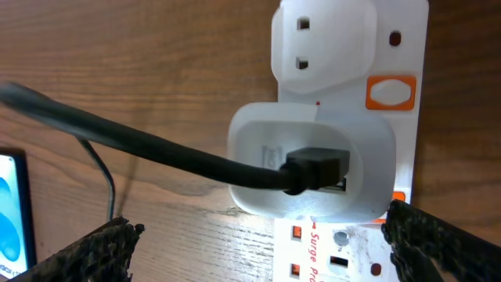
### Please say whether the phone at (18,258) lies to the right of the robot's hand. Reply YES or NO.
NO

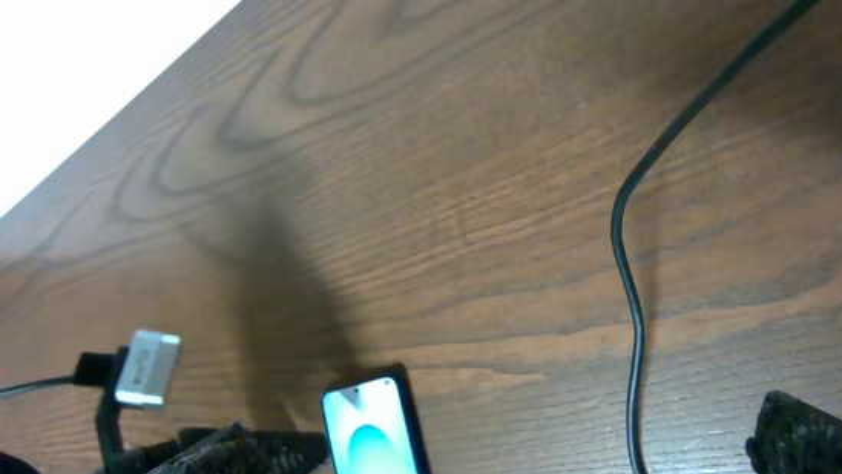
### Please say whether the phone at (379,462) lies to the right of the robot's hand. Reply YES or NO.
NO

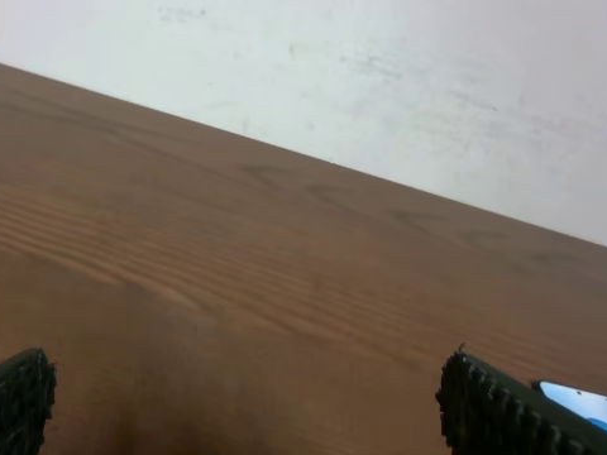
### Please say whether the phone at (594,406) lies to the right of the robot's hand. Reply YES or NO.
YES

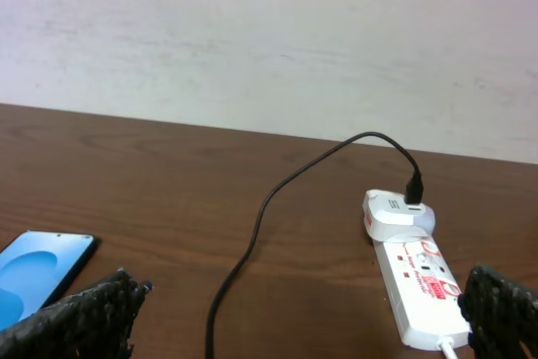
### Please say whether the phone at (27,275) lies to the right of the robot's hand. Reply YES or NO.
NO

